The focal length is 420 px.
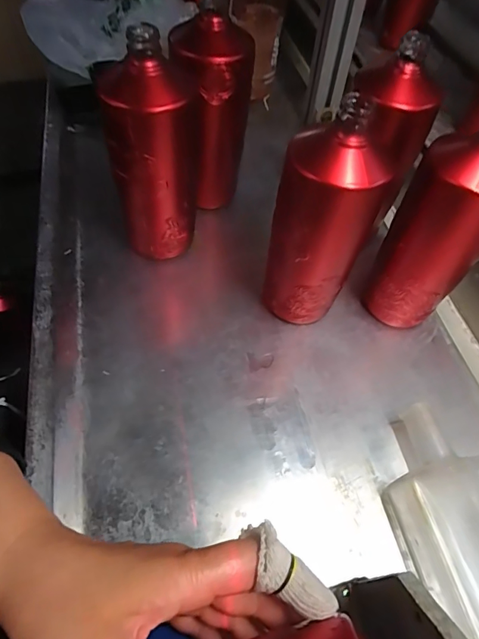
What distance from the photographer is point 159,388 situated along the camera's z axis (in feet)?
1.265

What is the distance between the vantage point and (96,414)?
36.8 cm

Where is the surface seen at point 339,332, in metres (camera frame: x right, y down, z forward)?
(0.105, 0.014, 0.441)

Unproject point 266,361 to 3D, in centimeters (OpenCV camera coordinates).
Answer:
(2.7, 4.2, 41.8)

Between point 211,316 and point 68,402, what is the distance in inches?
6.32

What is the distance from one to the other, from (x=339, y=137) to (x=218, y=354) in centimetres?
22.1

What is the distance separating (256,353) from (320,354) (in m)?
0.065

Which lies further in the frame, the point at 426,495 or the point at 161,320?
the point at 161,320

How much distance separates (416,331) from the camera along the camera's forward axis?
45.7 centimetres

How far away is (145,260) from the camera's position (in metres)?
0.468

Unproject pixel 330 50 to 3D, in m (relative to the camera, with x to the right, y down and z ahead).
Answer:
(0.128, -0.378, 0.592)

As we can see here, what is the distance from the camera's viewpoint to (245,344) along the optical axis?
428mm

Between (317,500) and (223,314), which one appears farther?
(223,314)

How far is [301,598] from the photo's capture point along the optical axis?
0.676 feet

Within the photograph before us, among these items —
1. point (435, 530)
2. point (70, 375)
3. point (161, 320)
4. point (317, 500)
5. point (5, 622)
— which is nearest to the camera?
point (5, 622)

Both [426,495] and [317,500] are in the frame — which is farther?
[317,500]

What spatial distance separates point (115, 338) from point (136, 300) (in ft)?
0.165

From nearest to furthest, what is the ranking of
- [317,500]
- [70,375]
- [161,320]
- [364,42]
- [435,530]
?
[435,530], [317,500], [70,375], [161,320], [364,42]

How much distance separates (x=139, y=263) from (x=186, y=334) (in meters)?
0.106

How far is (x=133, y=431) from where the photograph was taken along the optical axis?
1.185ft

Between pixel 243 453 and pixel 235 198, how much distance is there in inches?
12.91

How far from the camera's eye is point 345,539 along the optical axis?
329mm

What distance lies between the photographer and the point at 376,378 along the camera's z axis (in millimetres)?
414
